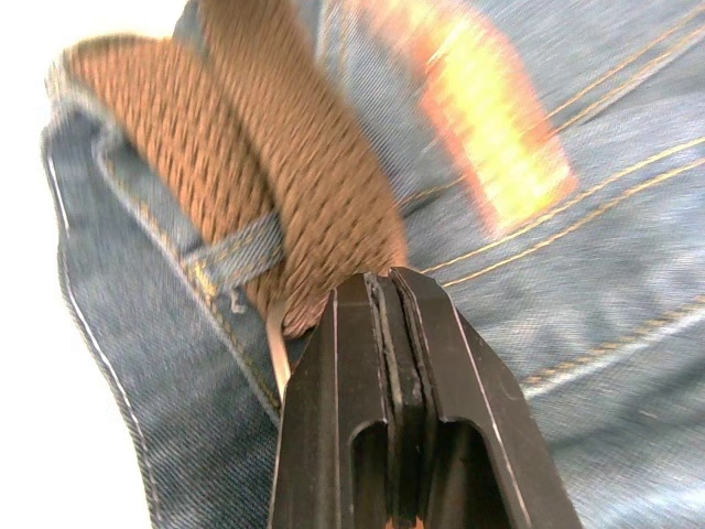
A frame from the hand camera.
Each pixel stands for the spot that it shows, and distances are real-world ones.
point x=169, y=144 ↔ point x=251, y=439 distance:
7.7 cm
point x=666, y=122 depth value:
13.8 cm
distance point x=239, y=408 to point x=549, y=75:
15.6 cm
